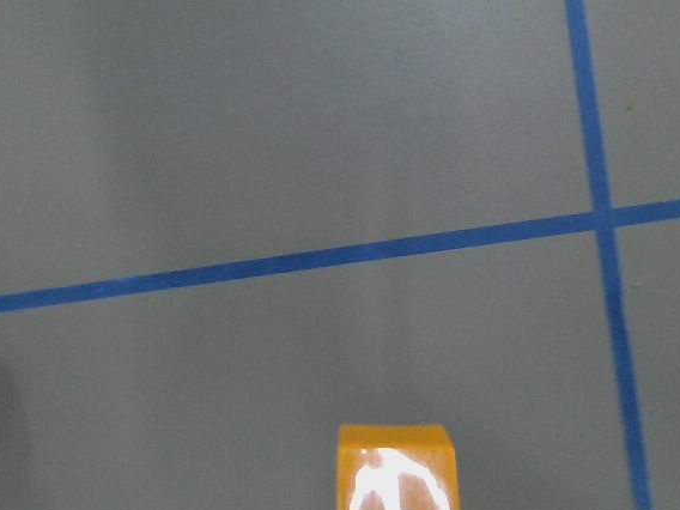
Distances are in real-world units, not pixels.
pixel column 644, row 304 → pixel column 96, row 26 length:
13.5 inches
range to pixel column 665, row 303:
11.6 inches
depth at pixel column 96, row 26:
12.6 inches
pixel column 107, row 375 depth:
12.7 inches
straight-line distance pixel column 490, row 396 to pixel column 665, row 303:
4.2 inches
